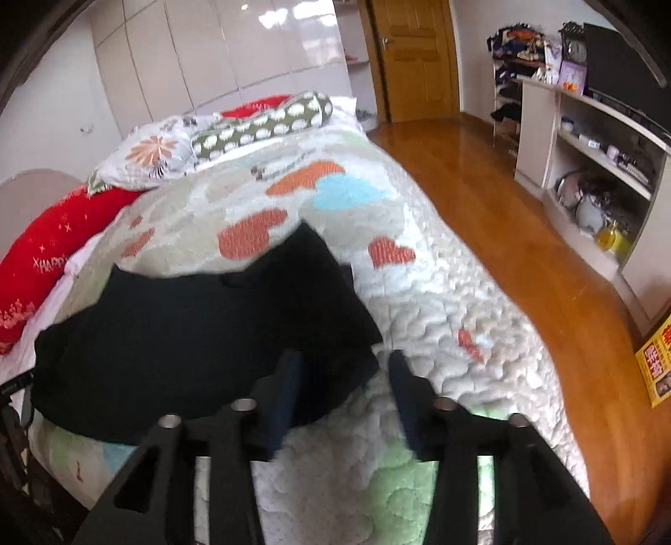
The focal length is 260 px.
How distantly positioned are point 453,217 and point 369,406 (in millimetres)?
1174

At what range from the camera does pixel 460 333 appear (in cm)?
16.9

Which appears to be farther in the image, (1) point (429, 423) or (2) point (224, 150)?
(2) point (224, 150)

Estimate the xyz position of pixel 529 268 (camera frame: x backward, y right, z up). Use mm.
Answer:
(-834, 753, 83)

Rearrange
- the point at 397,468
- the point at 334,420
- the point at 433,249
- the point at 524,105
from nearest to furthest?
the point at 397,468
the point at 334,420
the point at 433,249
the point at 524,105

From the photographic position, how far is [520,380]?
5.17 inches

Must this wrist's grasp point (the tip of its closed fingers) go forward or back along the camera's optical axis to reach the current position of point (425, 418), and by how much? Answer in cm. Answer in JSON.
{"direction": "back", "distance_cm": 5.6}

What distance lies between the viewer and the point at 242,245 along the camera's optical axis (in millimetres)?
270

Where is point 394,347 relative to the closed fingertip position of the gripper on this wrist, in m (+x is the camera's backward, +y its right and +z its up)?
(-0.038, 0.034, -0.003)

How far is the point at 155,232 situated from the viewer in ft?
1.257

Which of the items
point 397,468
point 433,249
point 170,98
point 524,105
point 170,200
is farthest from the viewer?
point 170,98

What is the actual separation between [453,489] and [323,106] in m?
0.735

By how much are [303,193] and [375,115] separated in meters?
2.570

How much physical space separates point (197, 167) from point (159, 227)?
0.333 meters

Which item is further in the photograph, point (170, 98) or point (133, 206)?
point (170, 98)

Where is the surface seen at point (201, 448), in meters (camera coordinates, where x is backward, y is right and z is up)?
(-0.061, -0.044, -0.050)

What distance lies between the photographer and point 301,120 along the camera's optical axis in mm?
560

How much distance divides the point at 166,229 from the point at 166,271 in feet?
0.492

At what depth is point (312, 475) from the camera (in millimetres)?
117

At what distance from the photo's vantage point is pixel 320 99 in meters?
0.537

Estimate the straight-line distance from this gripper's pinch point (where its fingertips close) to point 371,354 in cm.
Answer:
3.1

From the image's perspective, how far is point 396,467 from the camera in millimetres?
111

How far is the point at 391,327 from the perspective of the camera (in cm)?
17.8

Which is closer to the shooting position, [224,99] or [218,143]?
[218,143]

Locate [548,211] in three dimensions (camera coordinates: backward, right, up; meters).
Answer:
(-0.973, 1.070, 0.405)

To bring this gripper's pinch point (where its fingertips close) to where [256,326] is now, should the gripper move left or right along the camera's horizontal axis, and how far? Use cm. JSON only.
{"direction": "left", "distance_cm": 6.2}

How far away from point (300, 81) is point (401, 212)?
2.012 metres
